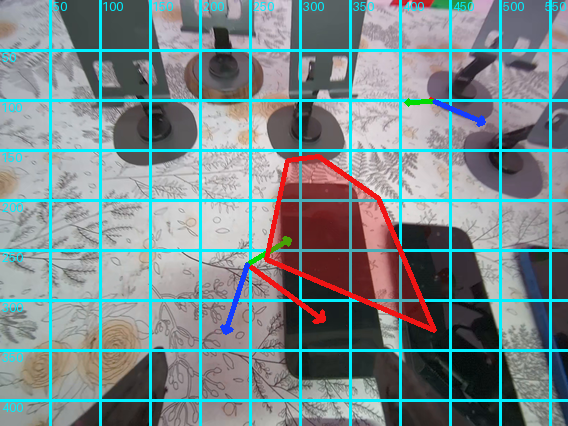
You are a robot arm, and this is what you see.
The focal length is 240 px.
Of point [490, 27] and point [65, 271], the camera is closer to point [65, 271].
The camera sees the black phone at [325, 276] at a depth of 19.0 cm.
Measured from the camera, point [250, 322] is 17.6 cm away.
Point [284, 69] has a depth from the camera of 31.7 cm.
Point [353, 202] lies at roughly 22.3 cm from the camera.
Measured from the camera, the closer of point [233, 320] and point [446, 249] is point [233, 320].
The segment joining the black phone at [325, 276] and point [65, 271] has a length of 20.4 cm.
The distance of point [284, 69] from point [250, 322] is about 28.8 cm.
